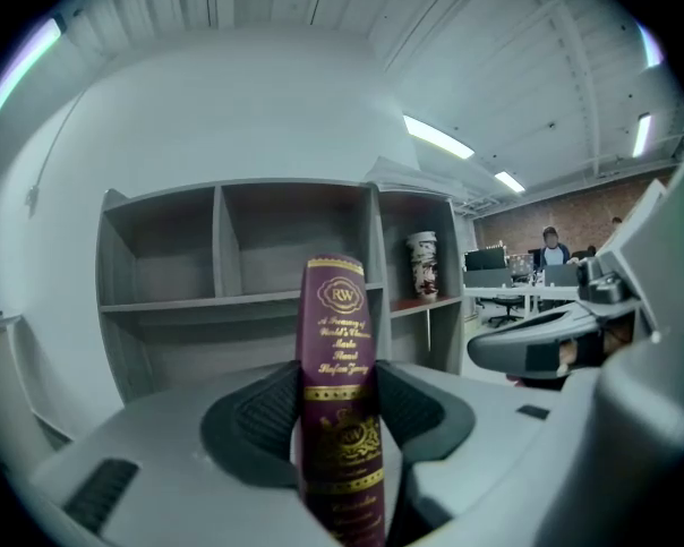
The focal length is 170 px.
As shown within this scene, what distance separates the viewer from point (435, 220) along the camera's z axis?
1.518 feet

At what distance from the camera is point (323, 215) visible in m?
0.433

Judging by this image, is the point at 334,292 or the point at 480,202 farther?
the point at 480,202

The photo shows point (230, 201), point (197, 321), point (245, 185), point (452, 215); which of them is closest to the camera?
point (245, 185)

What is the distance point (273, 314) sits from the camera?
0.378m

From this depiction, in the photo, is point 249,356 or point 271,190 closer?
point 271,190

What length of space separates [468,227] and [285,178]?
5649 millimetres

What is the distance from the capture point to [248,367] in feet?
1.170

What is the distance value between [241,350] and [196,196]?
1.151 feet

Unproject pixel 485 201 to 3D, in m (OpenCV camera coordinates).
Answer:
(3.688, -1.898, 3.484)

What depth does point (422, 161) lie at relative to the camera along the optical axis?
7.801 feet

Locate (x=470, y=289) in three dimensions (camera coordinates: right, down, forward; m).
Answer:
(1.817, 0.215, 2.084)

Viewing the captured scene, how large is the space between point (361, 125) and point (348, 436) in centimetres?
78.1

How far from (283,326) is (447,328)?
0.456 meters

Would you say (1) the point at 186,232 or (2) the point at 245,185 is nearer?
(2) the point at 245,185

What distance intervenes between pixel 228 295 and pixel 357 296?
267 mm

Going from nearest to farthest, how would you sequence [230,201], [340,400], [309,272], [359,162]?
[340,400], [309,272], [230,201], [359,162]

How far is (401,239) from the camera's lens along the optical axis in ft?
1.677

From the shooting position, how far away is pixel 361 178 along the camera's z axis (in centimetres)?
49.8

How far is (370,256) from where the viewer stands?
36.9cm

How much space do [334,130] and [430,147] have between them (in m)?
2.471

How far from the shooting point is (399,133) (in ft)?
1.887

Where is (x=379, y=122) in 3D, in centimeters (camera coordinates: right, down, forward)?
(15.1, -60.1, 54.7)
